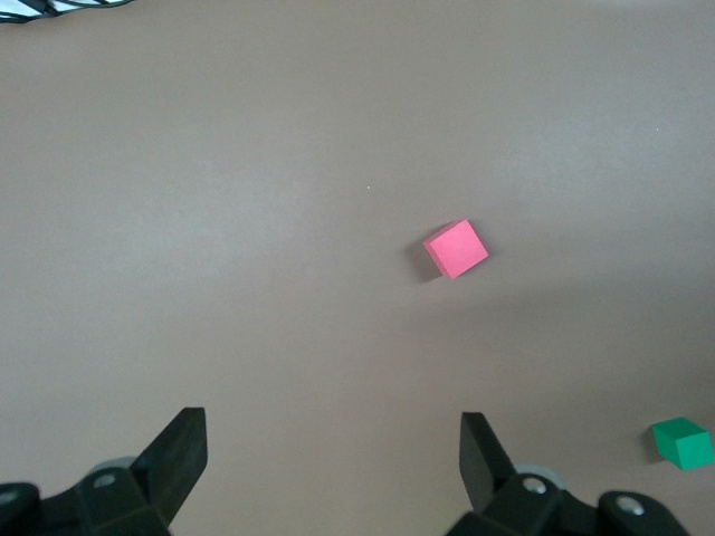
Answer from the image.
* **the red cube @ (456, 249) depth from viewpoint:** 58.6 centimeters
* **distance camera to point (301, 262):** 64.3 centimeters
* **point (298, 225) depth value:** 63.8 centimeters
* **range to point (390, 144):** 63.0 centimeters
* **point (165, 152) camera distance:** 62.6 centimeters
* **depth of point (518, 259):** 64.7 centimeters
